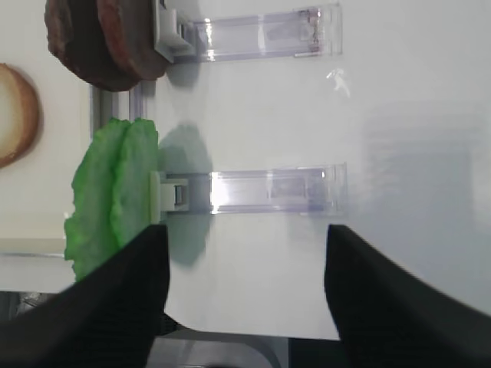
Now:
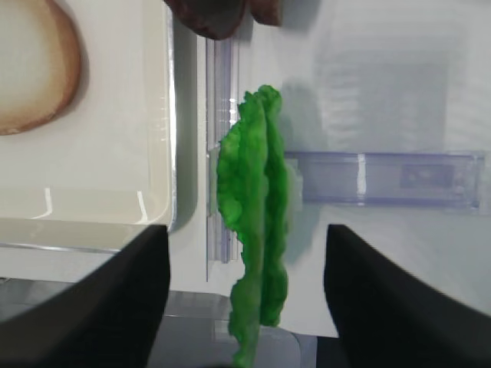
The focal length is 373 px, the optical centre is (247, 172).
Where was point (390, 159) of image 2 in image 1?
[257, 176]
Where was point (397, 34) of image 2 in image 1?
[252, 87]
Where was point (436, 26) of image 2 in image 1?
[278, 80]
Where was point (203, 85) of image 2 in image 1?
hidden
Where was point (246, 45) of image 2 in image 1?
[151, 99]
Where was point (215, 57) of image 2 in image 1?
[131, 109]
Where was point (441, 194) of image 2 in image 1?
[298, 201]
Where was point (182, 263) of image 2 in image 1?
hidden
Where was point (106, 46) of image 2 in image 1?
[56, 105]
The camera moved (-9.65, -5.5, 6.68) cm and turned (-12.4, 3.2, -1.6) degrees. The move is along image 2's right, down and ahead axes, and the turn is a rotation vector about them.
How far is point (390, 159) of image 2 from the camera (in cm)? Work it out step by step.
Same point in image 1: (257, 176)
Lens distortion: small
With the camera's turn undone = (257, 176) rotated by (12.4, -3.2, 1.6) degrees = (237, 94)
Parallax in x = 237 - 390 = -153 px
Pixels from centre = 237 - 247 = -10 px
Depth = (focal length × move right - pixels from centre × move ahead) / parallax = (373 × (-9.65) - (-10) × 6.68) / (-153) = (-3599.45 - (-66.8)) / (-153) = -3532.65 / (-153) = 23.1 cm
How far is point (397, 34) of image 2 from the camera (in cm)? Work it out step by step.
Same point in image 1: (252, 87)
Lens distortion: small
With the camera's turn undone = (252, 87) rotated by (12.4, -3.2, 1.6) degrees = (234, -4)
Parallax in x = 234 - 397 = -163 px
Pixels from centre = 234 - 247 = -13 px
Depth = (focal length × move right - pixels from centre × move ahead) / parallax = (373 × (-9.65) - (-13) × 6.68) / (-163) = (-3599.45 - (-86.84)) / (-163) = -3512.61 / (-163) = 21.5 cm
